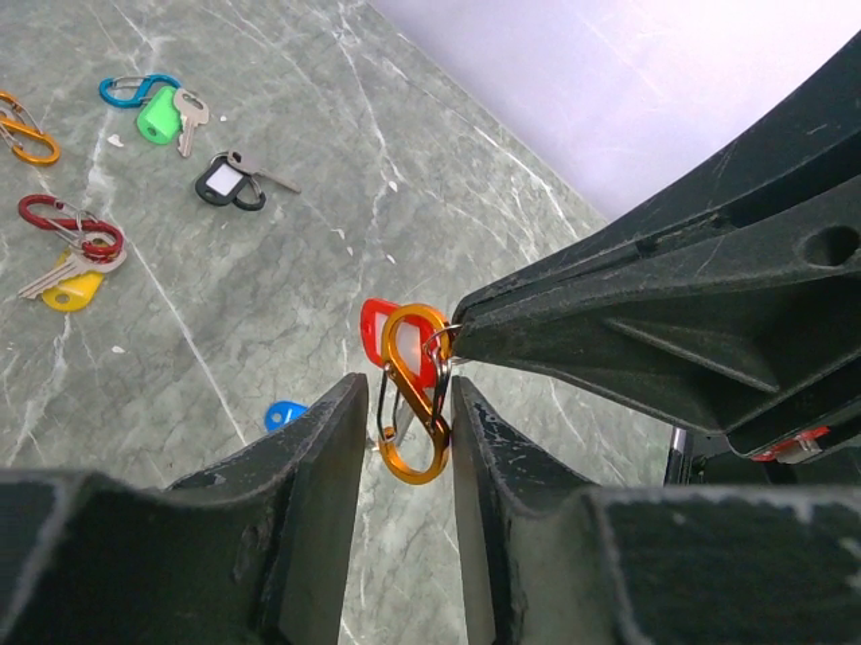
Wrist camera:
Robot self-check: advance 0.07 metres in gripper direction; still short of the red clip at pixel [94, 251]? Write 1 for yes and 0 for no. 1
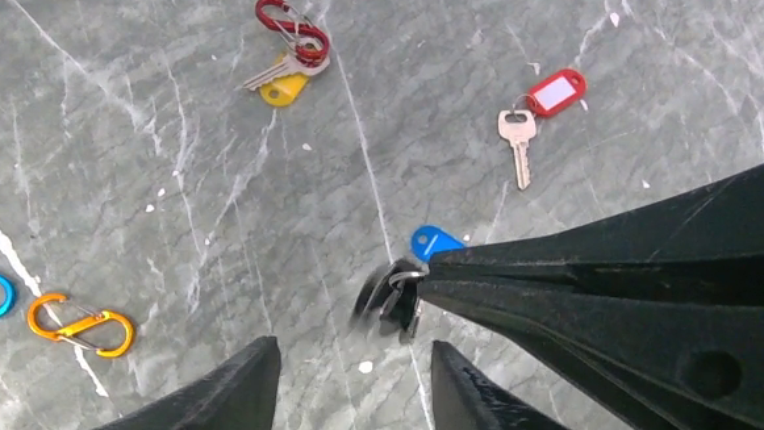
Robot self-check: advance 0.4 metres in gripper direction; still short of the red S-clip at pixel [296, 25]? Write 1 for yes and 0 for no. 0
